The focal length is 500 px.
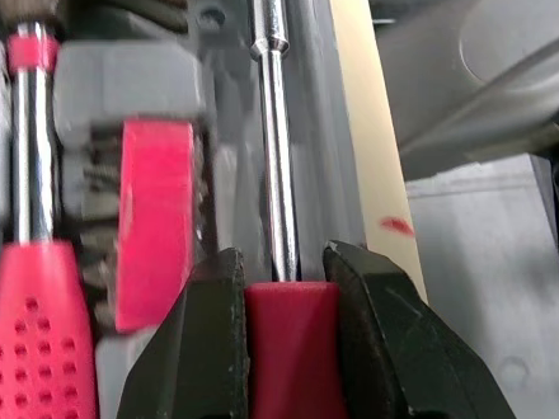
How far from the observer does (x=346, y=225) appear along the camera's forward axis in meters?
0.114

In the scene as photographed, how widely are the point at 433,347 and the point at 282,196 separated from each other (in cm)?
4.8

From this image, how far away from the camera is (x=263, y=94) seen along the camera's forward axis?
115 mm

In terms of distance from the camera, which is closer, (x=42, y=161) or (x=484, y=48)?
(x=42, y=161)

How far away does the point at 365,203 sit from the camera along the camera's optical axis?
0.134 m

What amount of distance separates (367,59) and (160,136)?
6.8cm

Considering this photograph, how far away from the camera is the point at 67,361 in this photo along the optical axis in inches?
3.80

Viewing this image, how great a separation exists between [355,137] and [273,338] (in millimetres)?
72

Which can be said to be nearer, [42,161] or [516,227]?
[42,161]

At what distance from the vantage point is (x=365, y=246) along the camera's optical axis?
4.41 inches

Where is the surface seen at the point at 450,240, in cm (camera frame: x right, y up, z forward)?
(29.5, -5.5, 89.3)

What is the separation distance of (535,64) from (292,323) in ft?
0.653

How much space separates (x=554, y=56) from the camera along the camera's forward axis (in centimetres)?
22.4

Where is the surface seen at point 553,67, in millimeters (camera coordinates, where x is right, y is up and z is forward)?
(118, 61, 225)

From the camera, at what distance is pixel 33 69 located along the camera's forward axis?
0.358 feet

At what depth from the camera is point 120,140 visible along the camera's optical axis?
112mm

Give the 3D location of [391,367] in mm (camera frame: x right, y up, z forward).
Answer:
(14, -20, 64)

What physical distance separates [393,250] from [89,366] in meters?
0.080

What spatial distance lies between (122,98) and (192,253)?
0.127 ft

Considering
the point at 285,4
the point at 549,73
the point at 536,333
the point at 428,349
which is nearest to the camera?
the point at 428,349

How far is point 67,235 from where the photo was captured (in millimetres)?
107

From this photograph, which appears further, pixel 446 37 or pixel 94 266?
pixel 446 37

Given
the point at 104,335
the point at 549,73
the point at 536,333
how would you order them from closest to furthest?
the point at 104,335 < the point at 549,73 < the point at 536,333
